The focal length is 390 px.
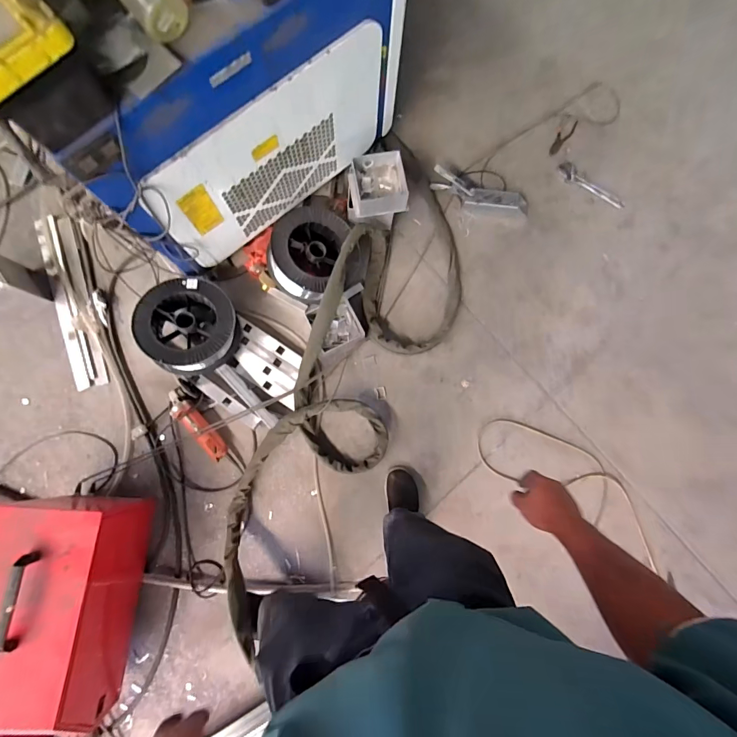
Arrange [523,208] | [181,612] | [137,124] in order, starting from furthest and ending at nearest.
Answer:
[523,208] → [181,612] → [137,124]

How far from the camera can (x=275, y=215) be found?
1310 millimetres

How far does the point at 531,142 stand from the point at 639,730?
1767 millimetres

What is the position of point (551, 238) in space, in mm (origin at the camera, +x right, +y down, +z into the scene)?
(677, -479, 1444)

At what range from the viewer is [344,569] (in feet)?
4.112

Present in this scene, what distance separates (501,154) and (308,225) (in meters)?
0.841

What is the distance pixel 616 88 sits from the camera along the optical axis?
1524 mm

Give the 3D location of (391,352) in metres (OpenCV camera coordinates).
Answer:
(0.079, -0.053, 1.320)

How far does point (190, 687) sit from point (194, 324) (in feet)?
3.751

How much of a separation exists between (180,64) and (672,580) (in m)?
1.859

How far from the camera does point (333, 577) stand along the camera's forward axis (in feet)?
4.083

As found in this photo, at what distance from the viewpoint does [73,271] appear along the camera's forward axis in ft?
4.400

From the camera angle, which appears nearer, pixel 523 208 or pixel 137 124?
pixel 137 124

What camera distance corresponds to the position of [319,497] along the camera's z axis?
4.216 feet

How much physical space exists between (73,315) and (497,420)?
1.493m

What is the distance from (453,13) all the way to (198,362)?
160.7 cm

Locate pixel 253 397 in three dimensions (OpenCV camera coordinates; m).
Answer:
(-0.378, 0.095, 1.287)

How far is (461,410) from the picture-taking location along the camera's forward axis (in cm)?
134.5

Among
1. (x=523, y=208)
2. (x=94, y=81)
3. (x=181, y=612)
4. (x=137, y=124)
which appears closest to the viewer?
(x=94, y=81)

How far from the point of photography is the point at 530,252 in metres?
1.437

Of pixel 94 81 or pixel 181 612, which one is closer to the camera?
pixel 94 81

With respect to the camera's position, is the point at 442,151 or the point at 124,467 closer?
the point at 124,467

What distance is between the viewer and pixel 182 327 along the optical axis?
4.034 ft
